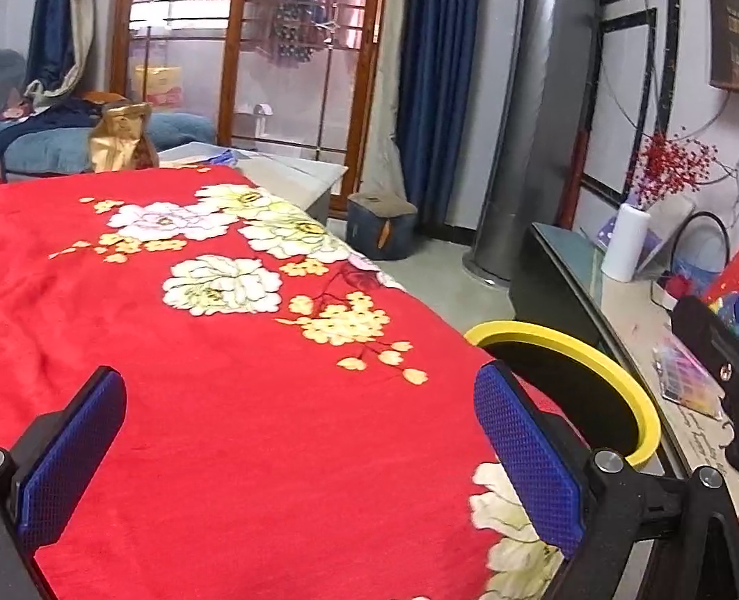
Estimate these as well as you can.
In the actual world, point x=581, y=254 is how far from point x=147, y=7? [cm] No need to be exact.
271cm
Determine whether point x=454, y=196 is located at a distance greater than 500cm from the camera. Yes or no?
no
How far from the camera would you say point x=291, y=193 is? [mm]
1207mm
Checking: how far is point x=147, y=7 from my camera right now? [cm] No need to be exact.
194cm
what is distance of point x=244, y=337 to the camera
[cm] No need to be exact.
32cm
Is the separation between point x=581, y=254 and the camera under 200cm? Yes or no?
yes
